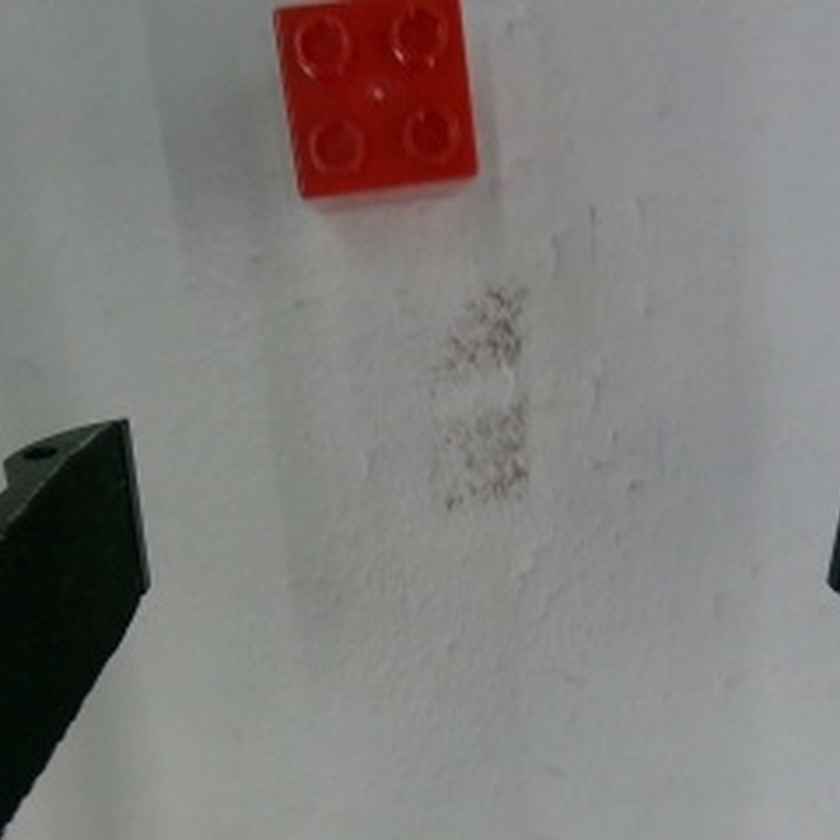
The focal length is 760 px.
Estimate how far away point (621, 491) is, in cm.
19.1
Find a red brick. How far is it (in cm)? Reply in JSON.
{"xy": [372, 96], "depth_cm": 12.9}
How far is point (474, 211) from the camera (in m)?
0.175
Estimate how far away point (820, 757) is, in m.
0.211
